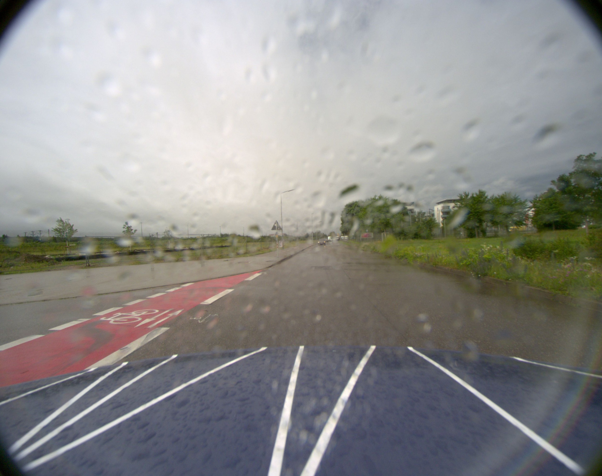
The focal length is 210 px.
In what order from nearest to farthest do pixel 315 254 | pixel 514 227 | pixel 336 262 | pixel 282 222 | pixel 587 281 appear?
1. pixel 587 281
2. pixel 336 262
3. pixel 315 254
4. pixel 282 222
5. pixel 514 227

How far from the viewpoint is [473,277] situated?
23.7ft

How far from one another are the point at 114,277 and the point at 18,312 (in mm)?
5269

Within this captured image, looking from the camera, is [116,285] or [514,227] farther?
[514,227]

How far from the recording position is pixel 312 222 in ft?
198

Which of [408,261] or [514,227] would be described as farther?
[514,227]

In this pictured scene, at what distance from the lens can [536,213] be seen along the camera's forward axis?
43503mm

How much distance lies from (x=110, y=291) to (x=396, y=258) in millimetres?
14890

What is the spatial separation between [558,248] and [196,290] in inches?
503

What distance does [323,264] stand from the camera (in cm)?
1300

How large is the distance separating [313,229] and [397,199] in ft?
126

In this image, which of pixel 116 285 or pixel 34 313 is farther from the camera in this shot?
pixel 116 285

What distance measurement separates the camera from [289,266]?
12486 mm

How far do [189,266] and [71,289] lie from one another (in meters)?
5.62

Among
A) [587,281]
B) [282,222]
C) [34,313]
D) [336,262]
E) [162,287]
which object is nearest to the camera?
[587,281]

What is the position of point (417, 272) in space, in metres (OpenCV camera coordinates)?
(6.38, 1.75, 11.74)

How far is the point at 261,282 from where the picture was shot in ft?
26.5

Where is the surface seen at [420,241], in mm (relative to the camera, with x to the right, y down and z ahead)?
(16467, 131, 29312)

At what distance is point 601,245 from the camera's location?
582 centimetres

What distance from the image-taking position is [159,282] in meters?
8.64

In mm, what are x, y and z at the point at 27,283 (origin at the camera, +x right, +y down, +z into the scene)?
(-12673, 1983, 9738)

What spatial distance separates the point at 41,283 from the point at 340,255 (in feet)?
57.9

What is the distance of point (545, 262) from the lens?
7919mm
